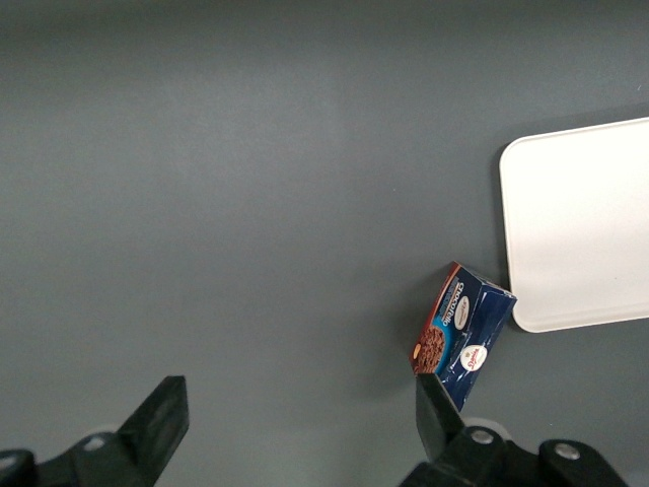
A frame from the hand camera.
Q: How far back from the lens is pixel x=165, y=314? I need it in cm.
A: 54.3
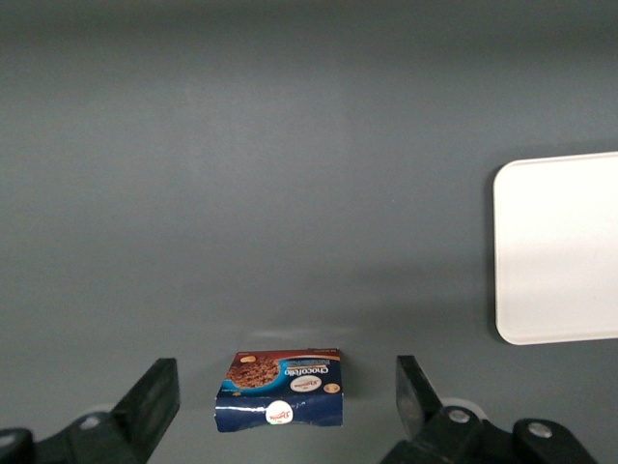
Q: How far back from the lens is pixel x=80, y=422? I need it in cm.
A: 10.3
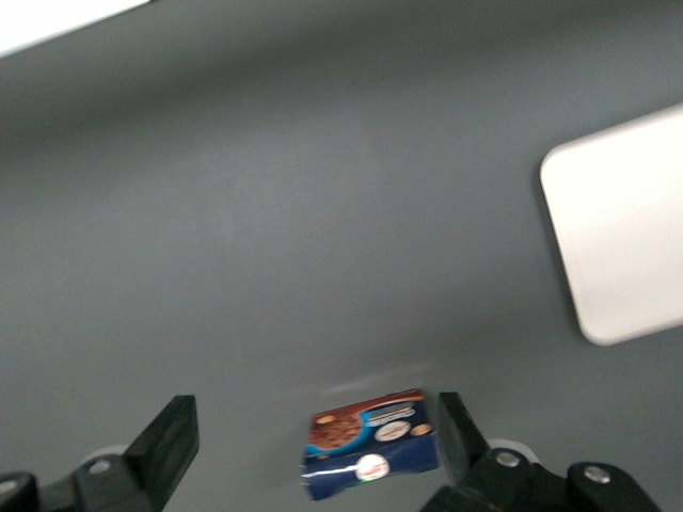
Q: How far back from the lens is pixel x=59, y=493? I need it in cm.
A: 10.1
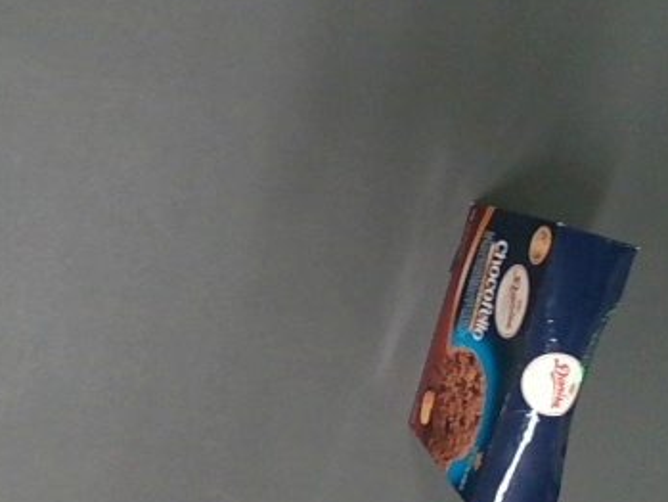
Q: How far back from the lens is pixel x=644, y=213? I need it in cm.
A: 46.4
